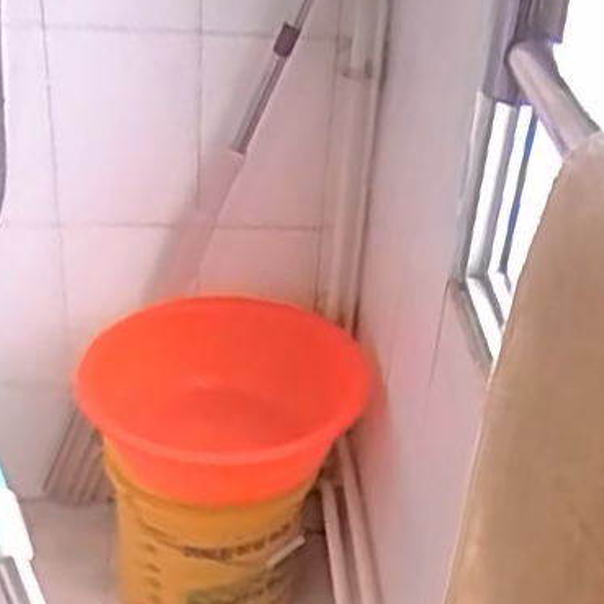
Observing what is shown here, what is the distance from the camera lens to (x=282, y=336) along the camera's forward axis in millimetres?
1474

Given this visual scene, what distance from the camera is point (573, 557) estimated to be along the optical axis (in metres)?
0.24

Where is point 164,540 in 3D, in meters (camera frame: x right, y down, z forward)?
(-0.184, 0.320, 1.463)

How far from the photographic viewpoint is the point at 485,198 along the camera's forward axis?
1033mm

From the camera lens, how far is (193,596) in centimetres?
153.5

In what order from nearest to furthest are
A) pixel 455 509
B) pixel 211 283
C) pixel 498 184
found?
1. pixel 498 184
2. pixel 455 509
3. pixel 211 283

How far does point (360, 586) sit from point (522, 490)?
1.29 meters

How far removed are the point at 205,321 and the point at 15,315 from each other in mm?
264

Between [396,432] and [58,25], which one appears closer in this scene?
[58,25]

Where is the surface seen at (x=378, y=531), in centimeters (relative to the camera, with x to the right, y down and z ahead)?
(10.7, 31.8, 150.6)

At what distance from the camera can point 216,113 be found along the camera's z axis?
135.7 centimetres

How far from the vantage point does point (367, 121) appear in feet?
4.52

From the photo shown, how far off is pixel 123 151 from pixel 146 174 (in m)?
0.04

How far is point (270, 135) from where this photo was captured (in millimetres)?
1477

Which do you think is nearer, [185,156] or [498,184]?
[498,184]

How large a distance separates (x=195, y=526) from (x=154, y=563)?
0.15 metres

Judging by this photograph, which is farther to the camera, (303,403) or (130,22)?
(303,403)

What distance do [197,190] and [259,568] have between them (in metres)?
0.54

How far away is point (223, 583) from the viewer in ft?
5.11

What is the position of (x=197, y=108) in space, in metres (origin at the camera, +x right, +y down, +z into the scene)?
(-0.130, -0.241, 1.368)

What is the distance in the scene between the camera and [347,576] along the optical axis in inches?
60.67

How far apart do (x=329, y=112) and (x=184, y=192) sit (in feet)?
0.72

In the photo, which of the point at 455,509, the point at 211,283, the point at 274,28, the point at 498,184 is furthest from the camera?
the point at 211,283
